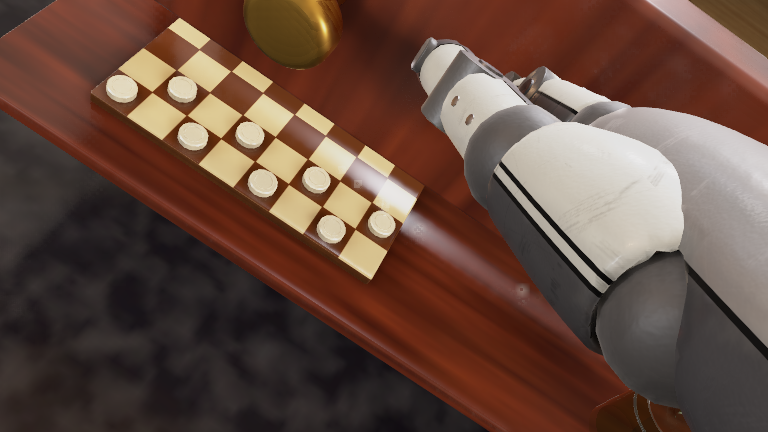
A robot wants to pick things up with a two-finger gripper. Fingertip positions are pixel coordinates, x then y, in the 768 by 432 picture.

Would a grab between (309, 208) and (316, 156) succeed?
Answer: Yes

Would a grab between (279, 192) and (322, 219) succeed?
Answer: No

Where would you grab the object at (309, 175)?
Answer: [[294, 169], [335, 194]]

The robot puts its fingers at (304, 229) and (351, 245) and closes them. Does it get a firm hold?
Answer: Yes

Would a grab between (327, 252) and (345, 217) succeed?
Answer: Yes

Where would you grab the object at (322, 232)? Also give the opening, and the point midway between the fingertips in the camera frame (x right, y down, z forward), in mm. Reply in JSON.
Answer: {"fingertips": [[309, 216], [350, 245]], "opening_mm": 49, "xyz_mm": [-53, 15, 651]}

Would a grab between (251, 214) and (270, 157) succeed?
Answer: Yes

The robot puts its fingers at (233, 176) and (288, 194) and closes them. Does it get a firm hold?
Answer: Yes

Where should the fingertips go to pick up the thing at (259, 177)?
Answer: [[238, 174], [284, 195]]

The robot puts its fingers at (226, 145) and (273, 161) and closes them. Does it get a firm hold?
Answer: No

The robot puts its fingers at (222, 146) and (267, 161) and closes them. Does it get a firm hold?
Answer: No

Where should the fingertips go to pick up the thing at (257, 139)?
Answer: [[226, 127], [271, 146]]

